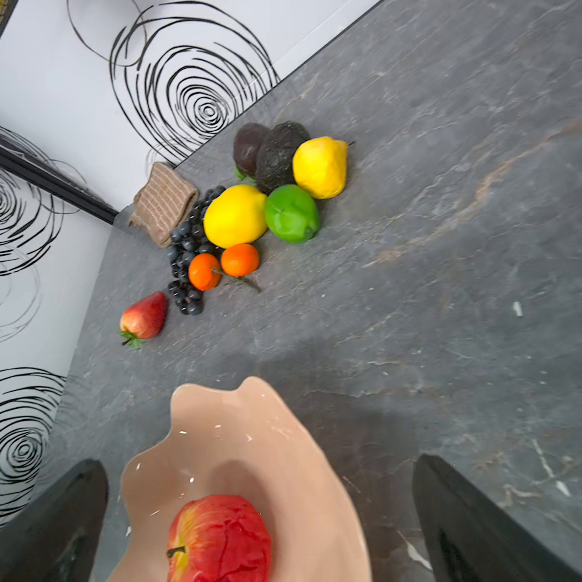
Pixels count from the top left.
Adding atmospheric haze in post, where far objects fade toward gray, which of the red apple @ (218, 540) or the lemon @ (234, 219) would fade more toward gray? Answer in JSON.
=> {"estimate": "the lemon"}
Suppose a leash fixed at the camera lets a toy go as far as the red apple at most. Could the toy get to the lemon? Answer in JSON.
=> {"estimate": "no"}
